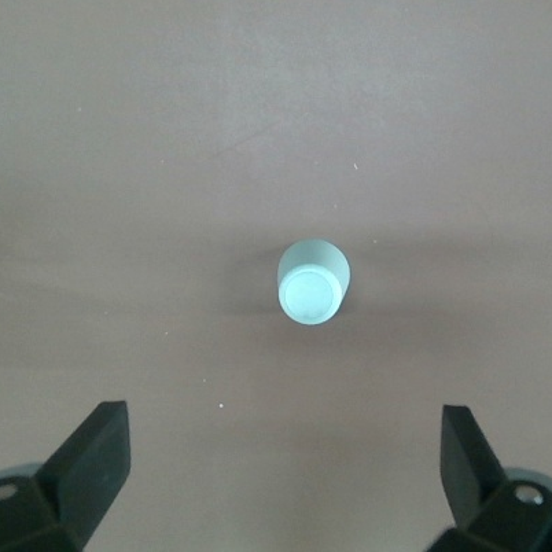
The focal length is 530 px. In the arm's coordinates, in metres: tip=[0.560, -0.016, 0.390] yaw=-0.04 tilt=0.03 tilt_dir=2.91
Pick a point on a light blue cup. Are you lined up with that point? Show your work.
Light blue cup: pixel (315, 269)
Spot straight below the gripper: (321, 242)
Offset right in the image ≈ -0.004 m
Offset up in the image ≈ -0.013 m
Image right, in the arm's axes = (cos(yaw), sin(yaw)) = (cos(-0.04), sin(-0.04)) = (0.999, -0.040)
Image up, in the arm's axes = (-sin(yaw), cos(yaw)) = (0.040, 0.999)
Move = offset right × image right + offset up × image up = -0.004 × (0.999, -0.040) + (-0.013) × (0.040, 0.999) = (-0.005, -0.013) m
Goal = tip + move = (0.560, -0.016) + (-0.005, -0.013) = (0.555, -0.029) m
Length of the move = √((-0.005)² + (-0.013)²) = 0.014 m
Lined up (within 0.02 m)? 0.014 < 0.02, so yes
